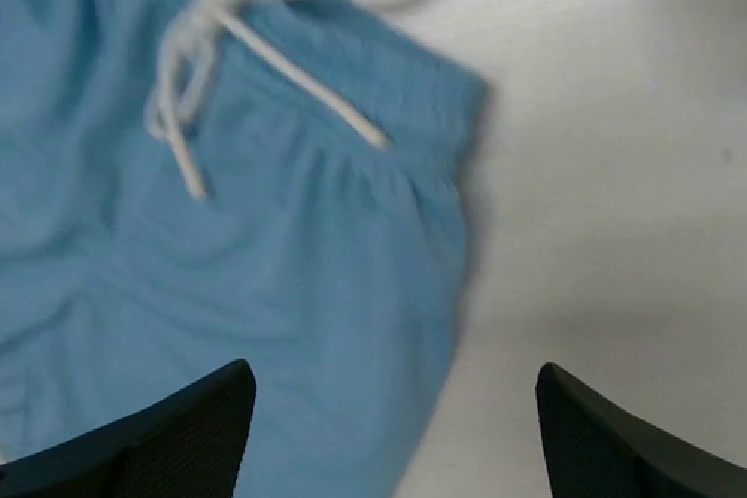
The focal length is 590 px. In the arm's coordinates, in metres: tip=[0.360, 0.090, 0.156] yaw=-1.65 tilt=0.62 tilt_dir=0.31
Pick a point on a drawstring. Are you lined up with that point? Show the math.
Drawstring: pixel (297, 75)
Where the gripper would land if lowered vertically: (485, 250)
Error right in the picture ~ -0.092 m
Error up in the picture ~ 0.081 m
Picture right, in the arm's axes = (cos(yaw), sin(yaw)) = (cos(-1.65), sin(-1.65)) = (-0.079, -0.997)
Picture up, in the arm's axes = (-sin(yaw), cos(yaw)) = (0.997, -0.079)
Move = error right * picture right + error up * picture up = -0.092 * (-0.079, -0.997) + 0.081 * (0.997, -0.079) = (0.088, 0.085) m
Target = tip + move = (0.360, 0.090) + (0.088, 0.085) = (0.448, 0.175) m
Distance to move = sqrt(0.088**2 + 0.085**2) = 0.122 m
Lined up (within 0.02 m)? 0.122 >= 0.02, so no
